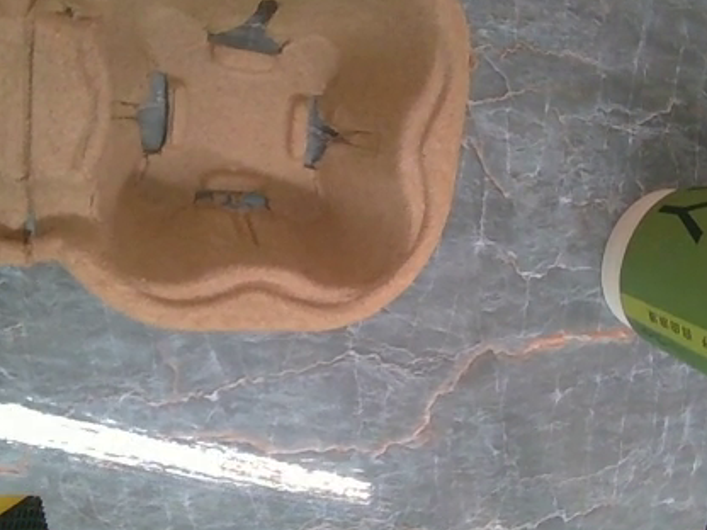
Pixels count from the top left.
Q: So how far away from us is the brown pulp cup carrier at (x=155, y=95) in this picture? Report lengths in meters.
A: 0.194 meters
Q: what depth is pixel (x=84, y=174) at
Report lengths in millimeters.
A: 154 millimeters
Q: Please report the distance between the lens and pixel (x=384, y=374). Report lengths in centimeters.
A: 24.3 centimeters
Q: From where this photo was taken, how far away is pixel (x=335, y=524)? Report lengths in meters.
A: 0.249 meters
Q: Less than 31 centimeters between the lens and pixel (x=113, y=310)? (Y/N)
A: Y
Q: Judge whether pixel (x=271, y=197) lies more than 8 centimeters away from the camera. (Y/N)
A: Y
